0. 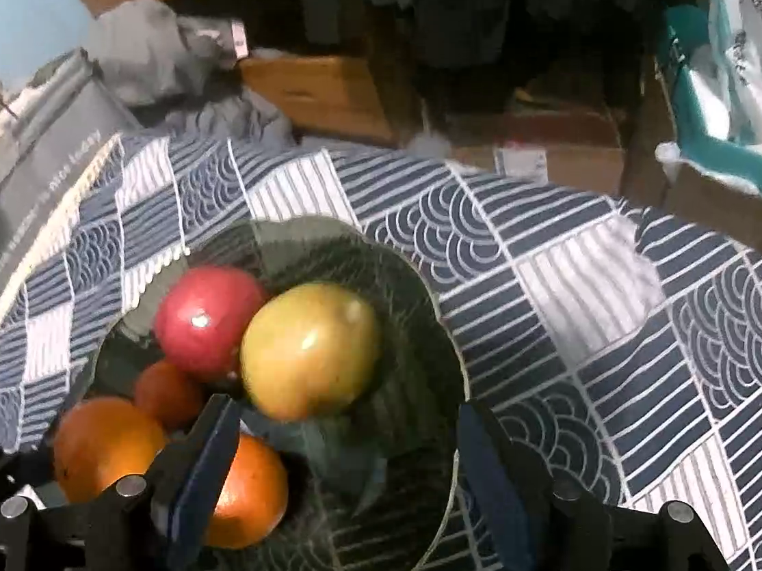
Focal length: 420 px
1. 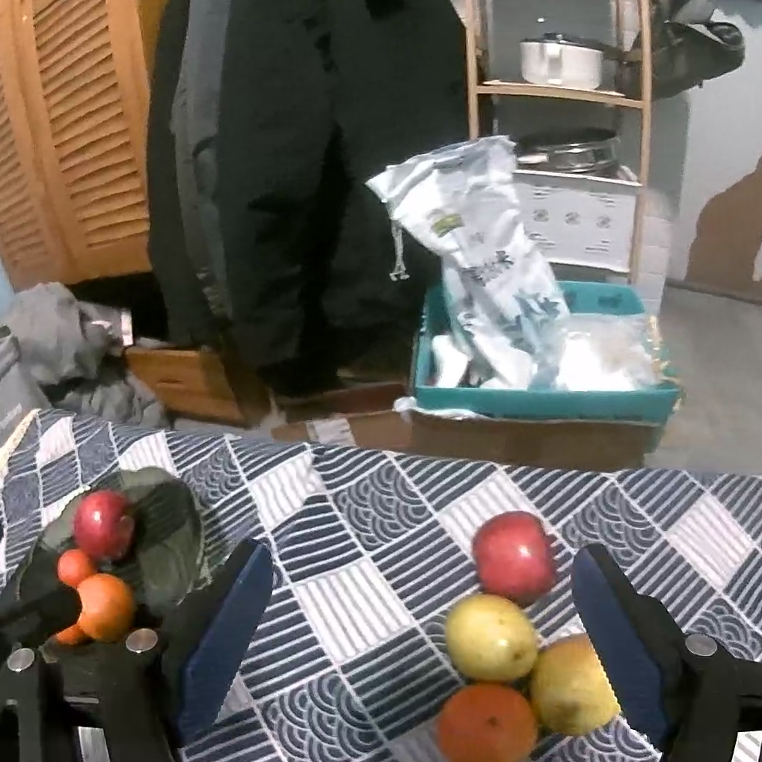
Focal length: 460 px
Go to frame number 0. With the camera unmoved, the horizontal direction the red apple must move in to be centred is right.
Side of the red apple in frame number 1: right.
